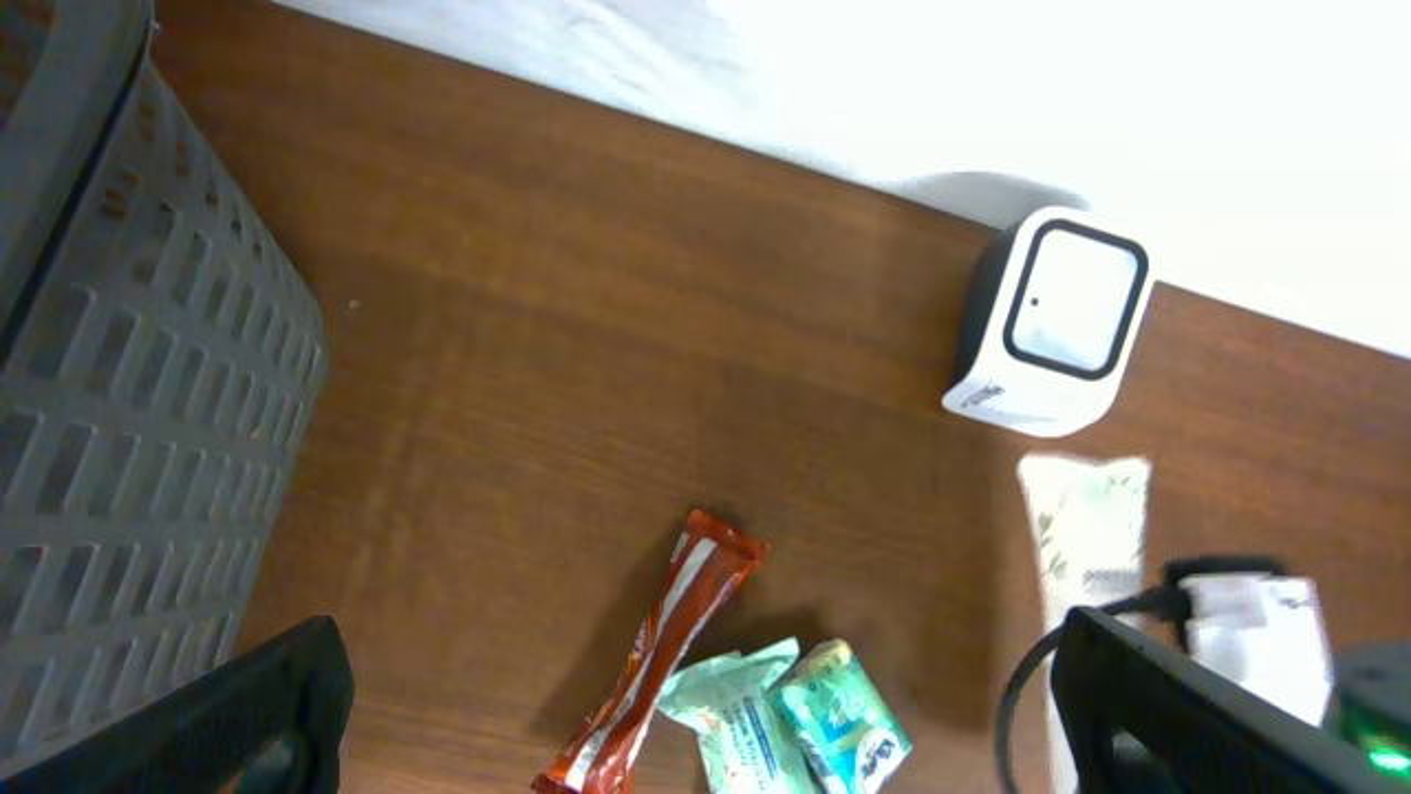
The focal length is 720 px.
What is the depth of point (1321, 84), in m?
0.334
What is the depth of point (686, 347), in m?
0.469
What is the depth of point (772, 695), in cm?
40.7
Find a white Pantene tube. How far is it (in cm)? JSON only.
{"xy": [1085, 495], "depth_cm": 45.2}
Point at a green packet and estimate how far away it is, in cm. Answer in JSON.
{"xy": [854, 742], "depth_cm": 39.4}
